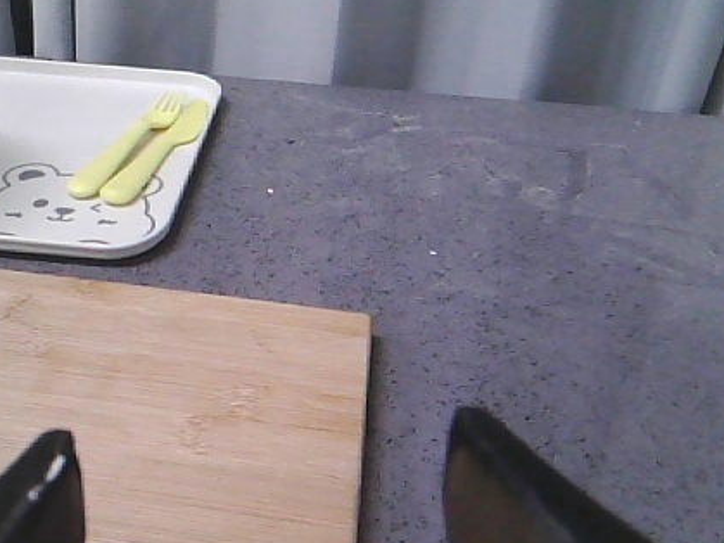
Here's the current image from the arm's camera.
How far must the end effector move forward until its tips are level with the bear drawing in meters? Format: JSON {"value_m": 0.409}
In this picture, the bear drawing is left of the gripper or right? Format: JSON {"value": "left"}
